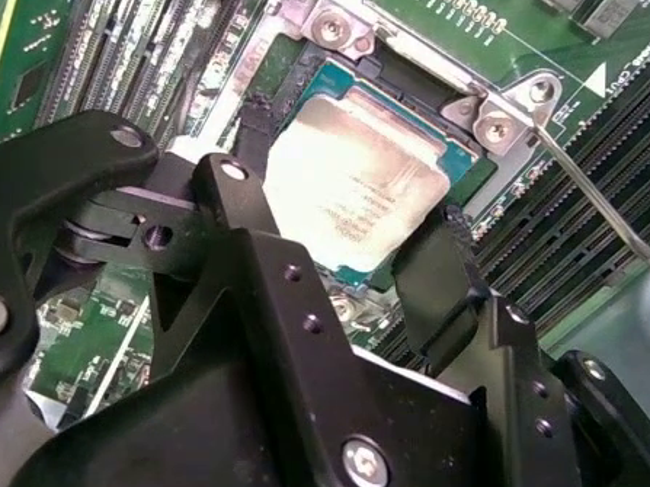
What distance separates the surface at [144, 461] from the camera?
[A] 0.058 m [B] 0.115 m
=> A
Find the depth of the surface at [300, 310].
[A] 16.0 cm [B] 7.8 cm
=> B
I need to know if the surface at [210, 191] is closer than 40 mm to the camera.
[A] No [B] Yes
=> A
